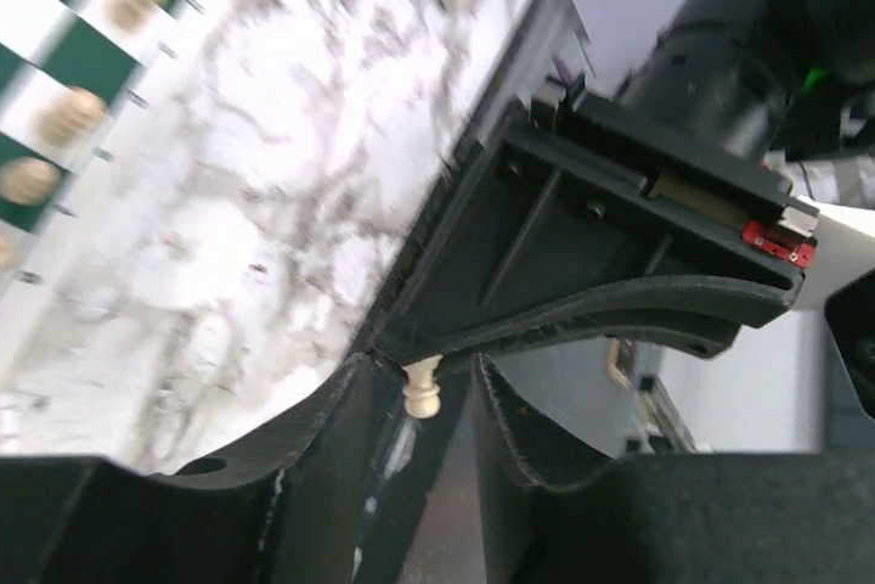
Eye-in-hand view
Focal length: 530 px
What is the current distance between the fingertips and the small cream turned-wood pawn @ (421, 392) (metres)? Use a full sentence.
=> Distance from the claw tips to the small cream turned-wood pawn @ (421, 392) is estimated at 0.031 m.
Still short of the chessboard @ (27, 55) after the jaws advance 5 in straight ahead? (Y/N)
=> Y
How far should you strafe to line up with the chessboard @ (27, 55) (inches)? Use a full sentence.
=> Measured left/right from the fingertips, the chessboard @ (27, 55) sits 7.6 in left.
